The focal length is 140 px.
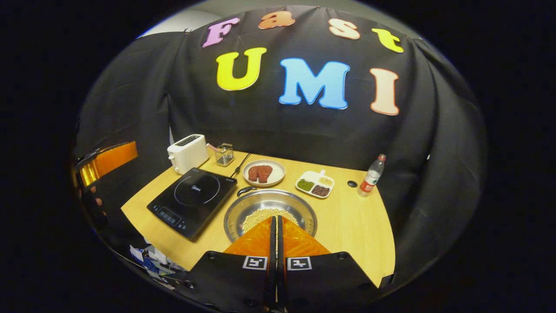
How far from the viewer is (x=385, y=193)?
0.722 metres

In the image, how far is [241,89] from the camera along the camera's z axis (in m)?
0.678

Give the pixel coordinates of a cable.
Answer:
[238,168]

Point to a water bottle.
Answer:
[371, 176]

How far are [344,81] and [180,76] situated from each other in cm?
109.7

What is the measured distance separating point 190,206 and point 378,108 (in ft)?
3.199

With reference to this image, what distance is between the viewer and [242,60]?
0.580 metres

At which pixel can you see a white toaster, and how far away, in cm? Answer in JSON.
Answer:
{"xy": [187, 152], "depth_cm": 60.8}

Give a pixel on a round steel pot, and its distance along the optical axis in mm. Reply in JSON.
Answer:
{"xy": [284, 204], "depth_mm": 477}

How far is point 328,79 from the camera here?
0.554 m

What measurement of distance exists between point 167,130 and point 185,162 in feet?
1.646

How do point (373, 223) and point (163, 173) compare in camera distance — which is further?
point (163, 173)

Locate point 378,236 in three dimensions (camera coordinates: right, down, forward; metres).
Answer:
(0.360, 0.314, 0.333)

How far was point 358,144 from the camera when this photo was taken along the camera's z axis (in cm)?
67.6

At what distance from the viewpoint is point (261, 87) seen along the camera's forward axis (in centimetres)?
65.5

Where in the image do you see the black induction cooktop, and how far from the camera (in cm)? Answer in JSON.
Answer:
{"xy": [191, 200], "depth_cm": 42.2}

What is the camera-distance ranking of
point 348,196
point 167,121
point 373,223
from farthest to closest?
point 167,121 > point 348,196 > point 373,223

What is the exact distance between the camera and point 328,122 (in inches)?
26.36

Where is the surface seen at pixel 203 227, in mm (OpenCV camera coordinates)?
(-261, 261, 374)

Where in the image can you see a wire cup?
[224, 154]

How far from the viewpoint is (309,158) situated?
31.57 inches

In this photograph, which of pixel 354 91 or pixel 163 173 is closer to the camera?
pixel 354 91

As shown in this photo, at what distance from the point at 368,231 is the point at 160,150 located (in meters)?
1.430
